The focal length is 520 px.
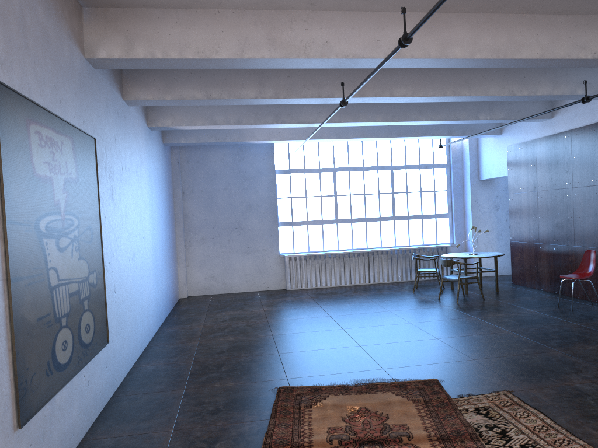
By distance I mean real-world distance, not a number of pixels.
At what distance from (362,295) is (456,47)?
654cm

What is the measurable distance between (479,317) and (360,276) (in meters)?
4.91

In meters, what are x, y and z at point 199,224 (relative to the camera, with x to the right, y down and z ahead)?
(-2.95, -0.25, 12.56)

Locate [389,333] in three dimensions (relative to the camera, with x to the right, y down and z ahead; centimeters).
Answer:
(101, 145, 764)

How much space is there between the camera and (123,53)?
17.0ft

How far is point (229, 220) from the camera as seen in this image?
41.6 ft

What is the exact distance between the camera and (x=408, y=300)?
10427mm

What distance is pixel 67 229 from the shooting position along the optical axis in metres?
4.26

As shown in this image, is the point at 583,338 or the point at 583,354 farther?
the point at 583,338

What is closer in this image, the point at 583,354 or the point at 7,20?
the point at 7,20

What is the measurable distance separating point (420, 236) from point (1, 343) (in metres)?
11.5

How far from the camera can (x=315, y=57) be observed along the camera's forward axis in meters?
5.52

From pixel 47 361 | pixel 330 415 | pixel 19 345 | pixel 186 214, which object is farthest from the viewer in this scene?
pixel 186 214

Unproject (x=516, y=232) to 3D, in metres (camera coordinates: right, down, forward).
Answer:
(4.40, -0.06, 11.63)

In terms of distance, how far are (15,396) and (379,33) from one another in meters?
4.74

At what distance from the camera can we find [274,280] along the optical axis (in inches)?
508

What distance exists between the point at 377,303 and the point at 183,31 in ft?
21.5

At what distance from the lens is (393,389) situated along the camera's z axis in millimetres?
5123

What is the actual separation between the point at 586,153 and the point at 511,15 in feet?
14.2

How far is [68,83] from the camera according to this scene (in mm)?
4560

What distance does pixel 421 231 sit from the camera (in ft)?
44.7

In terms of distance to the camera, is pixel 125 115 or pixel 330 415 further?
pixel 125 115

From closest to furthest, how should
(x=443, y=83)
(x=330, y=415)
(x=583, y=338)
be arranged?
(x=330, y=415)
(x=583, y=338)
(x=443, y=83)
